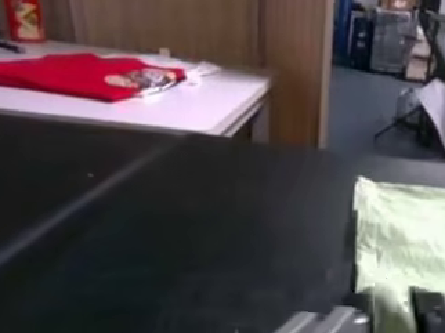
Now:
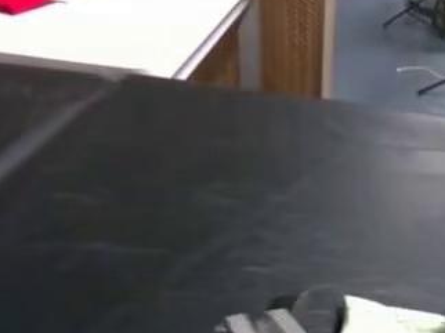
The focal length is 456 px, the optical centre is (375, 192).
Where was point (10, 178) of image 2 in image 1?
[132, 176]
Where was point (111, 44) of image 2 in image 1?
[175, 120]
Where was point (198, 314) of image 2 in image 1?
[246, 229]
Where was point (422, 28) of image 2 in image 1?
[408, 138]
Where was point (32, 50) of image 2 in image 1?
[127, 120]
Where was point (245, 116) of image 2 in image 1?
[267, 155]
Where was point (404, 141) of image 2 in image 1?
[369, 169]
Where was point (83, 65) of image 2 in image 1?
[161, 128]
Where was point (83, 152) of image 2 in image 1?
[171, 167]
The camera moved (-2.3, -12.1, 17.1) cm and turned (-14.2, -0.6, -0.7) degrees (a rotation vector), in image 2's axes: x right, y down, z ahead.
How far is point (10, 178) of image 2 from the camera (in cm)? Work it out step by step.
Match in image 1: (132, 176)
Lens distortion: too large to triangulate
Estimated depth: about 26.2 cm
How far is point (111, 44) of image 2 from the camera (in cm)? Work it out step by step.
Match in image 1: (175, 120)
Lens distortion: small
Without the rotation = (175, 120) rotated by (14.2, 0.6, 0.7) degrees = (168, -5)
Disparity in x = 168 - 111 = 57 px
Pixels from centre = 168 - 375 = -207 px
Depth = (focal length * move right - pixels from centre * move ahead) / disparity = (456 * (-2.3) - (-207) * 17.1) / 57 = (-1048.8 - (-3539.7)) / 57 = 2490.9 / 57 = 43.7 cm
